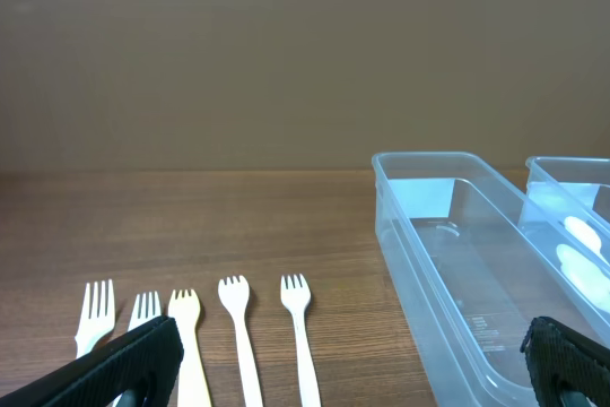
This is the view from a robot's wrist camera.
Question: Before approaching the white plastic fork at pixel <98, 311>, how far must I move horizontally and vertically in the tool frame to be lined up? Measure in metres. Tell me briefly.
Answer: You'd move 0.234 m left and 0.160 m down.

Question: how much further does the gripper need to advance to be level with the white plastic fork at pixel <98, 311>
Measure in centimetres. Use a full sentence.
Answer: The forward distance from the fingertips along the gripper's pointing direction to the white plastic fork at pixel <98, 311> is 18.2 cm.

